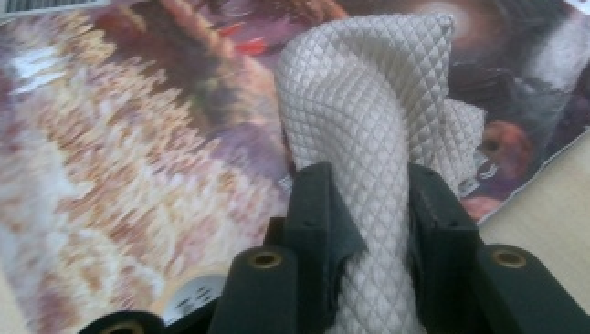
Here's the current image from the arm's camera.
So how far away from us is the white quilted cloth at pixel <380, 106> in this picture?
A. 1.6 in
B. 0.8 in
C. 3.4 in
C. 3.4 in
Can you tell me whether the spot at <234, 37> or the spot at <265, 139> is closer to the camera?
A. the spot at <234, 37>
B. the spot at <265, 139>
B. the spot at <265, 139>
I'd like the distance from the camera to the spot at <41, 274>.
A. 4.3 in
B. 7.7 in
C. 2.4 in
A. 4.3 in
Okay, the spot at <457, 132> versus the spot at <464, 52>: which one's closer to the camera?
A. the spot at <457, 132>
B. the spot at <464, 52>
A. the spot at <457, 132>
Depth of the spot at <148, 26> from the viewer?
A. 1.4 in
B. 5.9 in
C. 2.8 in
D. 12.2 in
B. 5.9 in
